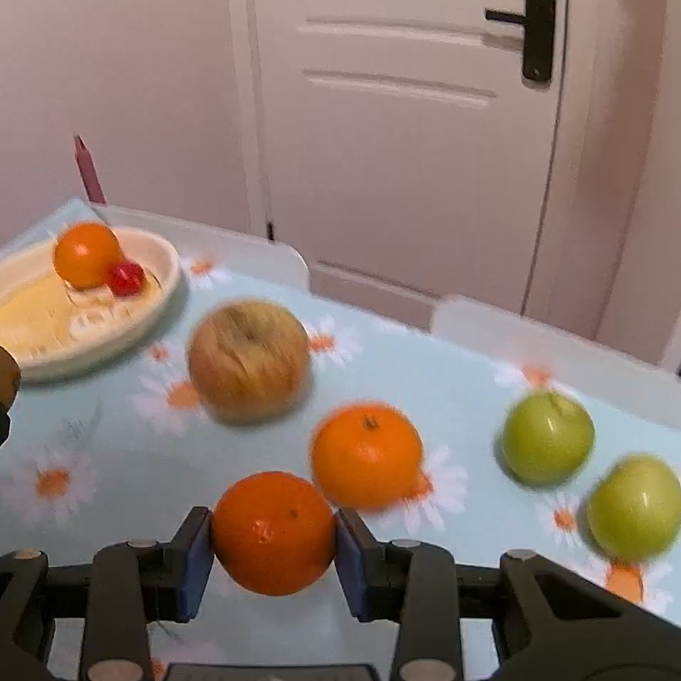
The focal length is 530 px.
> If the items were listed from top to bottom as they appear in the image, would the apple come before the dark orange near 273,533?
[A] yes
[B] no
A
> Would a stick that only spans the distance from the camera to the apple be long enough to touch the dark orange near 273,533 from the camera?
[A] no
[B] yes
B
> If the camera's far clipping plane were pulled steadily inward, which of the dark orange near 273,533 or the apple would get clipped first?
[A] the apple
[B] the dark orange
A
